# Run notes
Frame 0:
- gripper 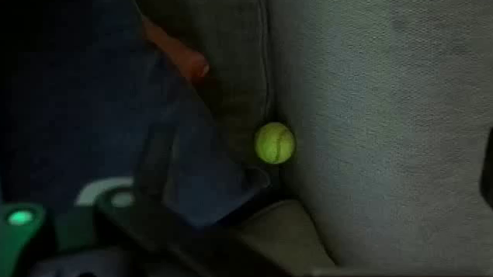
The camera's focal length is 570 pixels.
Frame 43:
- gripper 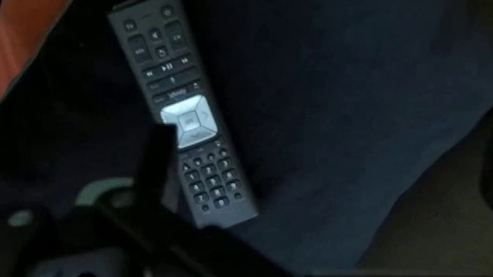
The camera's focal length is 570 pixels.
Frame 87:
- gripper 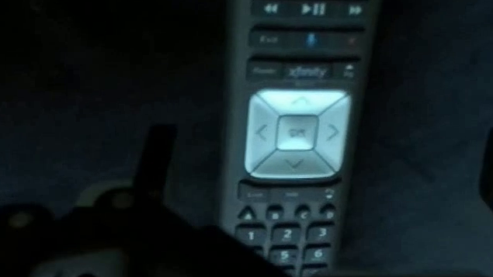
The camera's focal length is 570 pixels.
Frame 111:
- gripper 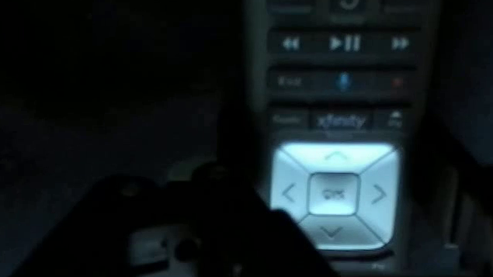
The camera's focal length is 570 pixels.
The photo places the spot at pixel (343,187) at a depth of 6.1 in.
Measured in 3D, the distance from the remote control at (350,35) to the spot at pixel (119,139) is 3.0 in.
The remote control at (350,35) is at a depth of 5.5 in.
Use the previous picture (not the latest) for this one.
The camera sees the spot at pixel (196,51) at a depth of 7.4 in.
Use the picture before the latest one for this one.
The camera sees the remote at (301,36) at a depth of 6.7 in.
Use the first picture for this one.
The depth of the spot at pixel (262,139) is 34.2 in.
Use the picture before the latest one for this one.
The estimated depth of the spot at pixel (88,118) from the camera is 7.7 in.
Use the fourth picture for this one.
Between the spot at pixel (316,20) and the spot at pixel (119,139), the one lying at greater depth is the spot at pixel (119,139).
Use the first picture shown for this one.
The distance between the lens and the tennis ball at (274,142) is 33.9 in.
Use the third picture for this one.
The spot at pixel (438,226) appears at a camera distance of 10.0 in.
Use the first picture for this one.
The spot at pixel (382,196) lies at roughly 28.9 in from the camera.
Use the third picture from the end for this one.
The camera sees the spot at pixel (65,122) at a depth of 16.3 in.
